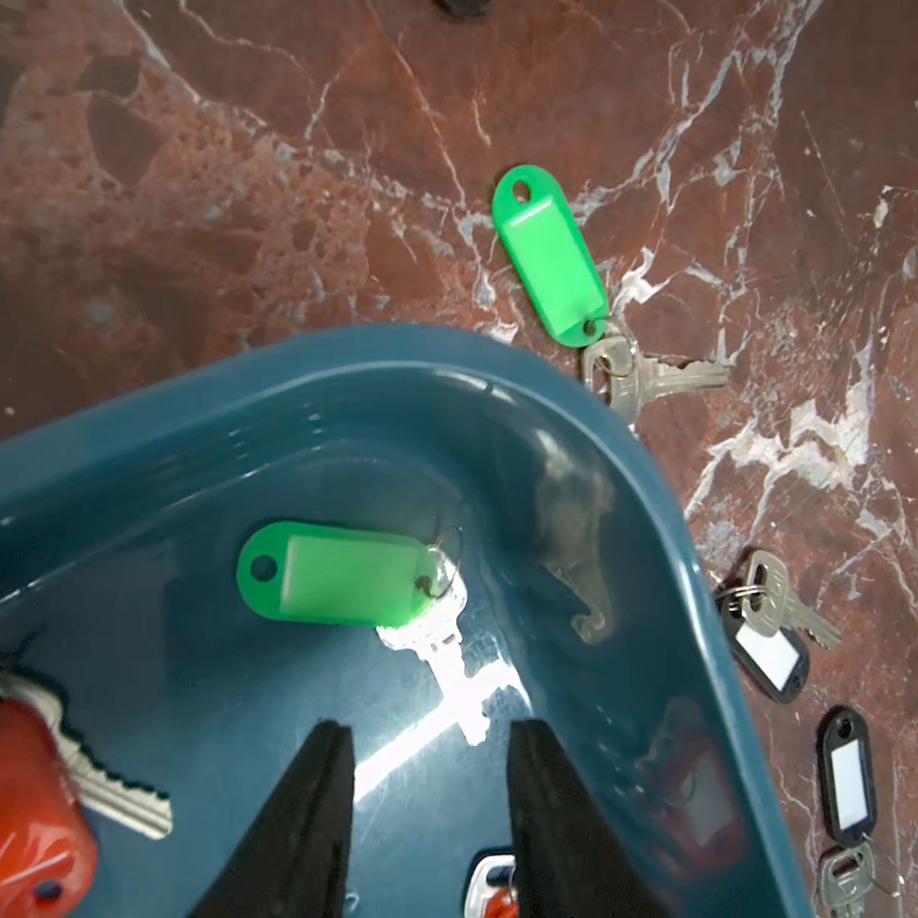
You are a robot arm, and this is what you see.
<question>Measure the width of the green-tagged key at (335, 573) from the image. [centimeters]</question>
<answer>Roughly 2.3 centimeters.</answer>
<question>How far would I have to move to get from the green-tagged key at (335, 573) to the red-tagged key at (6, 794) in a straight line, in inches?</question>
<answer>About 3.1 inches, straight-line.</answer>
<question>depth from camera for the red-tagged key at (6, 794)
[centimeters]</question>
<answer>Depth: 10.6 centimeters.</answer>
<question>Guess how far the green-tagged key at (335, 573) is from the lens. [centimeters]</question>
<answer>The green-tagged key at (335, 573) sits about 12.3 centimeters away.</answer>
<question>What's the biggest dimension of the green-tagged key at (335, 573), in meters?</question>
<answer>I make the green-tagged key at (335, 573) about 0.052 meters.</answer>
